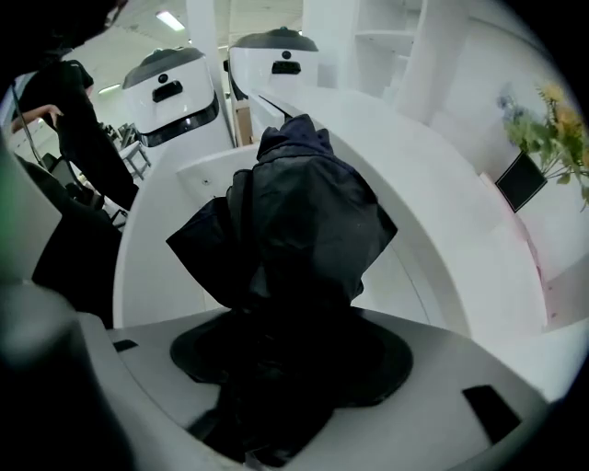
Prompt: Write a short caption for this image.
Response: Black fabric item above a white counter

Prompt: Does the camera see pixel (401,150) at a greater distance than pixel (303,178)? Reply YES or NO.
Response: YES

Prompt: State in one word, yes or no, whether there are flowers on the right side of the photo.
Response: Yes

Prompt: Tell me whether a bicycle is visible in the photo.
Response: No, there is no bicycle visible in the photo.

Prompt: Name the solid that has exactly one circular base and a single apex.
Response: A cone

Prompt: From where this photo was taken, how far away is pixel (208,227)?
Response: 8.8 centimeters

